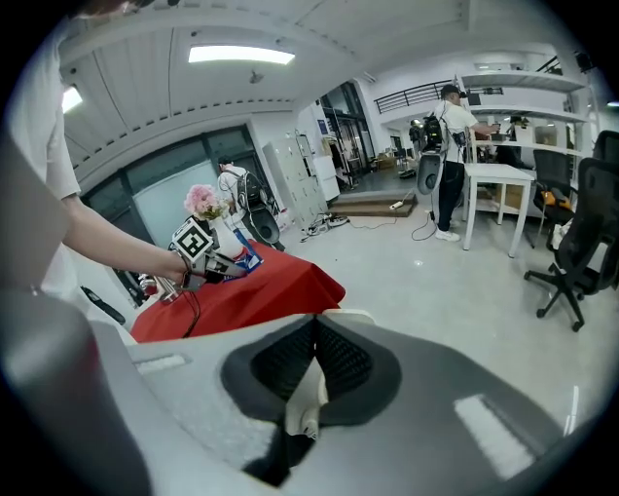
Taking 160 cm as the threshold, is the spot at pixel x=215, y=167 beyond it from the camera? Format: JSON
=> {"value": true}
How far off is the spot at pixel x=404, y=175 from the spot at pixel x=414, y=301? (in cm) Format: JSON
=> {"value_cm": 332.3}
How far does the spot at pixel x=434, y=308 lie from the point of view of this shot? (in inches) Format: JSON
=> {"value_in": 32.0}
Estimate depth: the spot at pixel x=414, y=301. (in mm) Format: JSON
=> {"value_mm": 936}
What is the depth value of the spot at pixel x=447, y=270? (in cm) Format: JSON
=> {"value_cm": 100.0}
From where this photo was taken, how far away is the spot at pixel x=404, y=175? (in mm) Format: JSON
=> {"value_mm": 2968}
